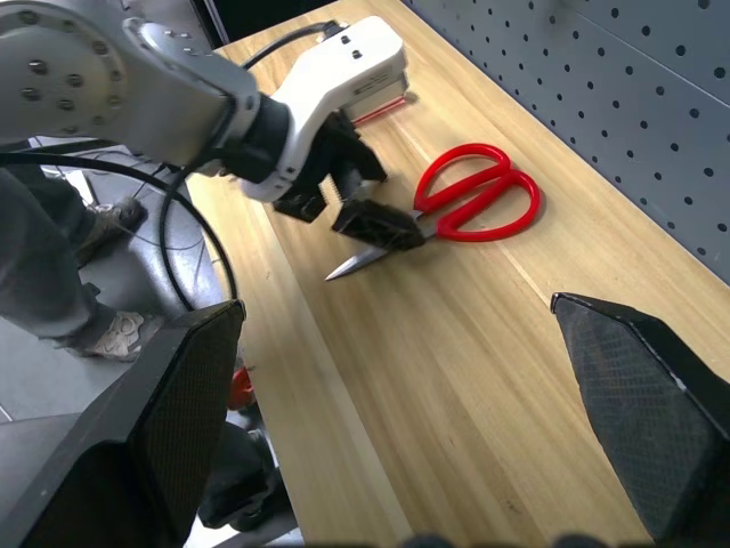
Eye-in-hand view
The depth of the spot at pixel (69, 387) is 104 centimetres.
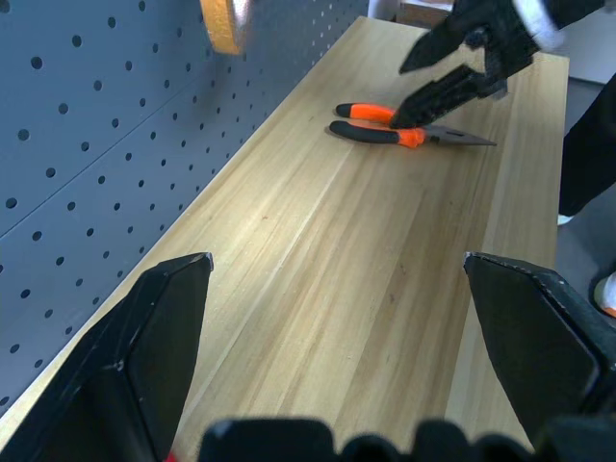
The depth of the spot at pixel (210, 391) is 23 centimetres.
